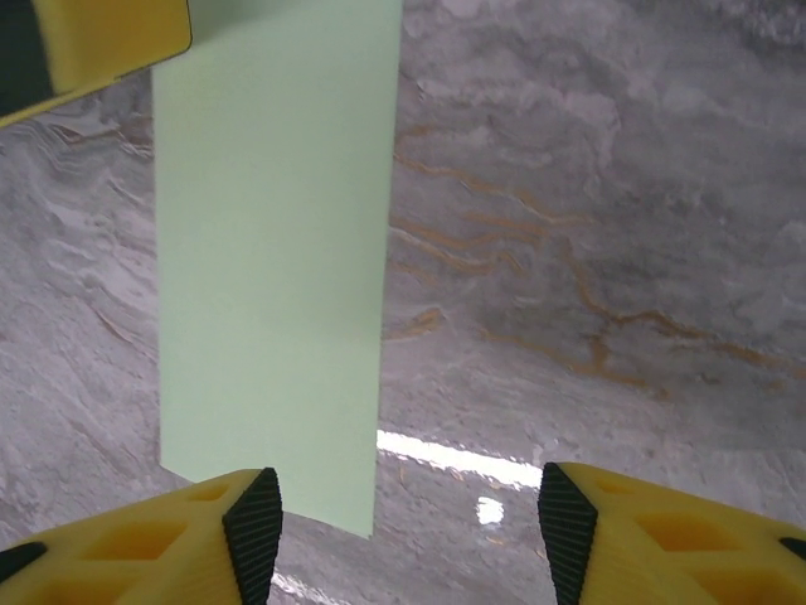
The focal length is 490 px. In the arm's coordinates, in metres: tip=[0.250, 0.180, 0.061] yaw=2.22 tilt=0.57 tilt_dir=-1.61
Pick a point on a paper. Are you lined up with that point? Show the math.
Paper: pixel (272, 251)
Spot straight below the gripper: (487, 414)
Gap right in the picture: about -0.072 m
Gap up in the picture: about 0.047 m
Picture right, in the arm's axes = (cos(yaw), sin(yaw)) = (cos(2.22), sin(2.22)) = (-0.605, 0.797)
Picture up, in the arm's axes = (-sin(yaw), cos(yaw)) = (-0.797, -0.605)
Move = gap right * picture right + gap up * picture up = -0.072 * (-0.605, 0.797) + 0.047 * (-0.797, -0.605) = (0.006, -0.086) m
New position = tip + move = (0.250, 0.180) + (0.006, -0.086) = (0.256, 0.094) m
Distance to move = sqrt(0.006^2 + (-0.086)^2) = 0.086 m
Lined up (within 0.02 m)? 0.086 >= 0.02, so no
